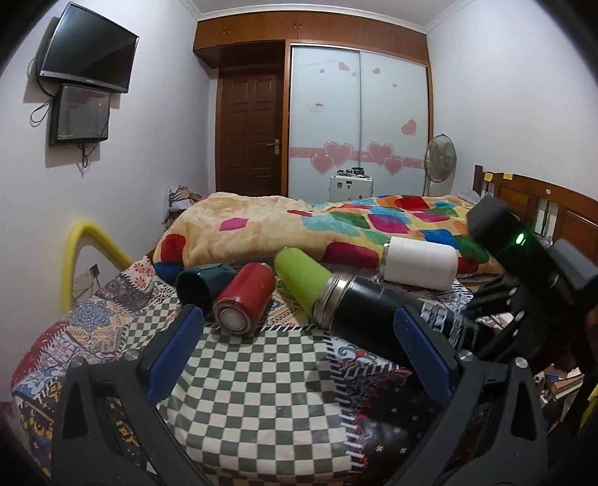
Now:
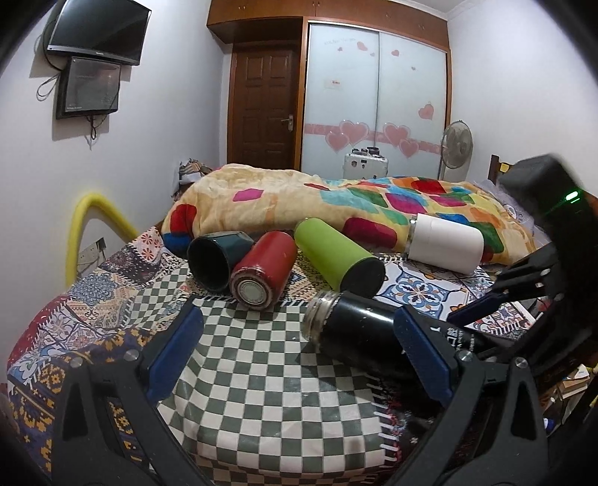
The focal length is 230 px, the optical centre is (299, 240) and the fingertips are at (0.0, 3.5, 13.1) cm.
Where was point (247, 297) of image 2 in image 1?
[229, 324]
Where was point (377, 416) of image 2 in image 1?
[343, 426]
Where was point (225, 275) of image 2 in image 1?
[209, 304]
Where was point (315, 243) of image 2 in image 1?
[292, 271]
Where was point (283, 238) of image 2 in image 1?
[261, 270]
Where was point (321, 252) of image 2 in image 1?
[298, 280]
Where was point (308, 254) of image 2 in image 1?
[286, 282]
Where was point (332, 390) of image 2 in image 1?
[303, 404]
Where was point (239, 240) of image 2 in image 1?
[220, 273]
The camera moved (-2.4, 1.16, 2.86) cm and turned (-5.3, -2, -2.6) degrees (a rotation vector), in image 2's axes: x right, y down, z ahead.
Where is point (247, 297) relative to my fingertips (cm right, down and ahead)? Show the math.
Match in image 1: (229, 324)
Lens distortion: too large to triangulate
Depth by eye ≈ 24.3 cm
Right of the camera ≈ -5.6 cm
Down from the camera ≈ 6.2 cm
Offset = (right, down, depth) − fingertips = (-5.6, 6.2, 24.3) − (0.0, 3.5, 13.1) = (-5.6, 2.7, 11.2) cm
Between the fingers? no
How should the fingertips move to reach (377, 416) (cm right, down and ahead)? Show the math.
Match in image 1: (343, 426)
Lens distortion: too large to triangulate
Depth by eye ≈ 13.3 cm
Right of the camera ≈ 6.1 cm
Down from the camera ≈ 13.7 cm
Offset = (right, down, depth) − fingertips = (6.1, 13.7, 13.3) − (0.0, 3.5, 13.1) = (6.1, 10.2, 0.2) cm
Between the fingers? no
